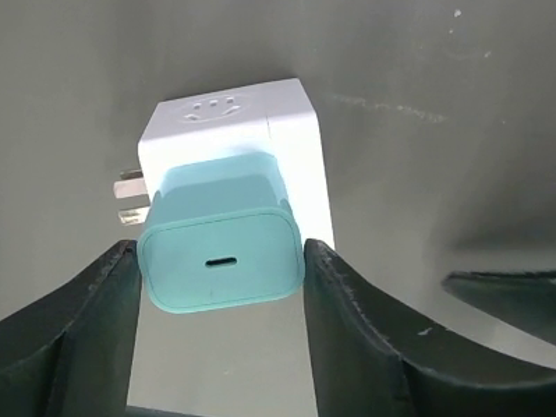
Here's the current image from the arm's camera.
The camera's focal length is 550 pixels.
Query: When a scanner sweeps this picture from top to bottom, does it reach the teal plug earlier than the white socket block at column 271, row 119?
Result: No
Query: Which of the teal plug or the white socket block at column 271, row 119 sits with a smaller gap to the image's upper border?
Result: The white socket block
